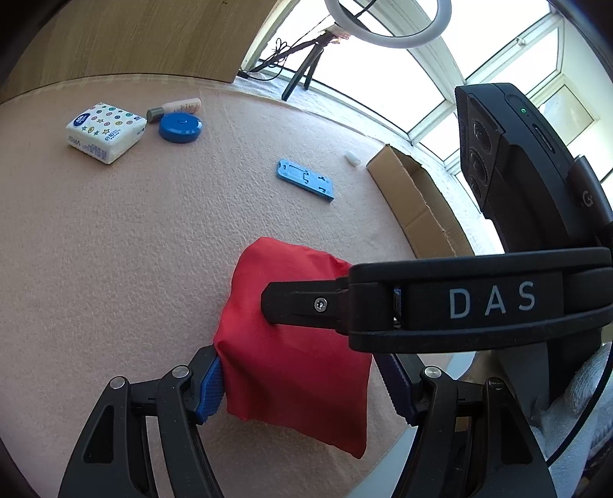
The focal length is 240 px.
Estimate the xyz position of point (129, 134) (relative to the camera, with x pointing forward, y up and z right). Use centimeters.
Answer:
(13.9, 11.0, -15.5)

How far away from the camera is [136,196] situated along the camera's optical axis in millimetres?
146

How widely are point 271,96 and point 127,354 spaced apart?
1.515ft

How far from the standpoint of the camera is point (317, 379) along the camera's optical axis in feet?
0.321

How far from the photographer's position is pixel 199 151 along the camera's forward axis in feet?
0.672

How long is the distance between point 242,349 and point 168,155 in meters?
0.196

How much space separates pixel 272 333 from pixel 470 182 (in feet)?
0.462

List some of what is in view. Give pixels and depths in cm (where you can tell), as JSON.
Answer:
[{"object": "open cardboard box", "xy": [414, 202], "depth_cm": 34.2}, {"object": "light blue plastic plate", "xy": [305, 179], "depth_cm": 26.9}, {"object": "blue round lid", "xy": [179, 128], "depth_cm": 18.6}, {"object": "small tube", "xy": [174, 108], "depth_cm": 19.2}, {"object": "wooden panel", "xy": [127, 38]}, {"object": "tripod", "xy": [312, 63]}]

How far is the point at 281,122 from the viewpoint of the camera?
328 millimetres

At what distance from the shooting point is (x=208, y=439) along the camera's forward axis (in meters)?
0.102

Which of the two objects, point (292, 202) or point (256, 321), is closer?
point (256, 321)

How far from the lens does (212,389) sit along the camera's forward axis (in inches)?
2.91

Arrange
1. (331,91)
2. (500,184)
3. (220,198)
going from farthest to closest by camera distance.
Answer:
(331,91) > (220,198) > (500,184)

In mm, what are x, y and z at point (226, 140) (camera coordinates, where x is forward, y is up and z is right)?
(235, 140, -94)

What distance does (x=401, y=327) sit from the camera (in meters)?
0.046

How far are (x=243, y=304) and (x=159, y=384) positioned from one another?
5.5cm

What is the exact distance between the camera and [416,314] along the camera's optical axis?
44mm

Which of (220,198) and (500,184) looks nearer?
(500,184)
